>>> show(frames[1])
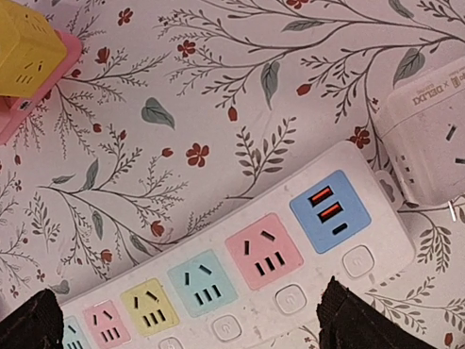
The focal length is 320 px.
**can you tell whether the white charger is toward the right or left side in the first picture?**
Right.

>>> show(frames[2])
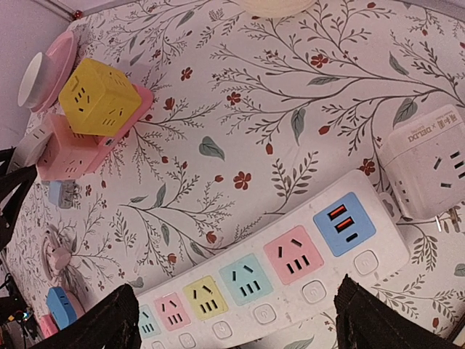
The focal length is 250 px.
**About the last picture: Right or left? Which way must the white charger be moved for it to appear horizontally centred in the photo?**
Left.

